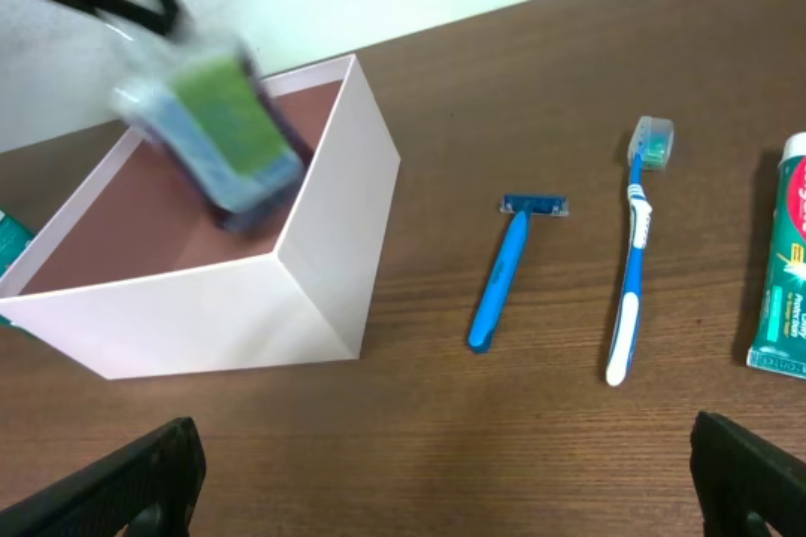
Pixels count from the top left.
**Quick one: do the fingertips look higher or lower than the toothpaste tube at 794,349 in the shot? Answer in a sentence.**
The fingertips are lower in the shot.

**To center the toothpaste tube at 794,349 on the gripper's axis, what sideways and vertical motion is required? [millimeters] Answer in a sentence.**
The gripper should go 151 mm right and 45 mm down.

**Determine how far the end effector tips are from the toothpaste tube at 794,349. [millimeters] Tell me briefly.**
186 mm.

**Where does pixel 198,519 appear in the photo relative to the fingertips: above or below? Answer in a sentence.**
Pixel 198,519 appears below the fingertips in the photo.

